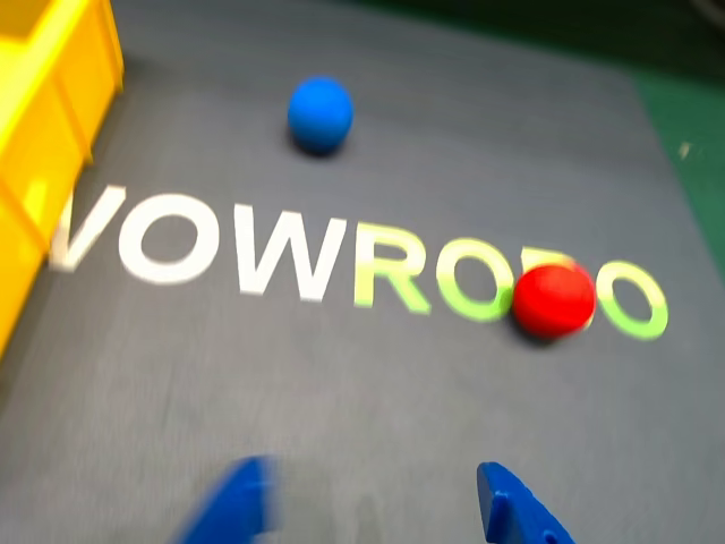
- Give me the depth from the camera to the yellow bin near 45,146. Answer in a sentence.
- The yellow bin near 45,146 has a depth from the camera of 136mm.
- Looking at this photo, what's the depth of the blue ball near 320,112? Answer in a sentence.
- Seen from the camera, the blue ball near 320,112 lies at a depth of 183mm.
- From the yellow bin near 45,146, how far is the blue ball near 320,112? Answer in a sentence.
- The segment joining the yellow bin near 45,146 and the blue ball near 320,112 has a length of 107mm.
